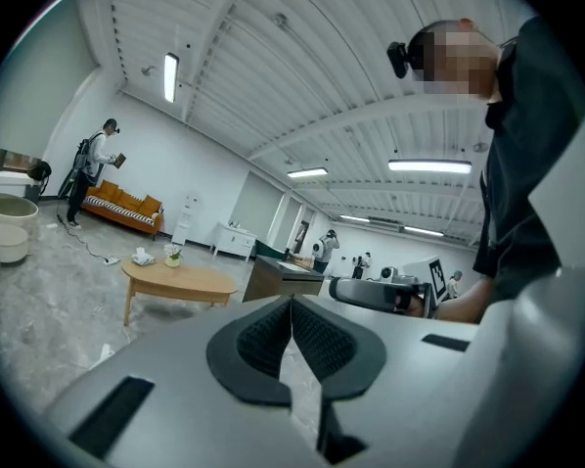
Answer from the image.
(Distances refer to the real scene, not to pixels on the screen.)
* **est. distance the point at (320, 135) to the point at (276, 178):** 2437 millimetres.
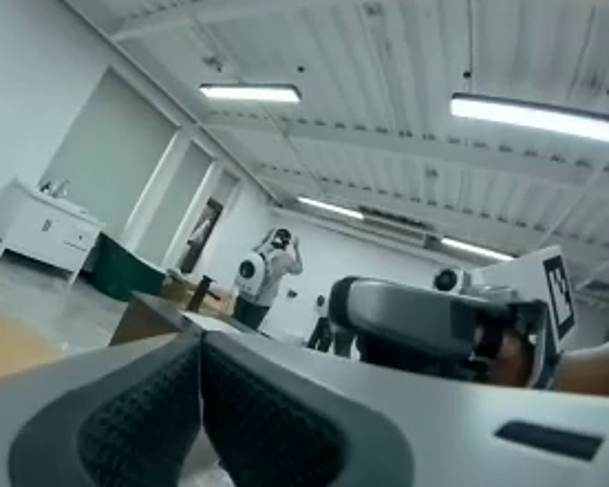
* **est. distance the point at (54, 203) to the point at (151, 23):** 2088 millimetres.
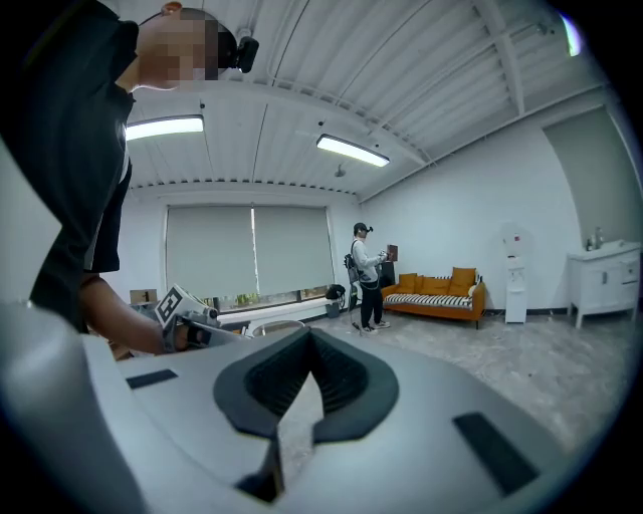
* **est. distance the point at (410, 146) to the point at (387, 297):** 2742 millimetres.
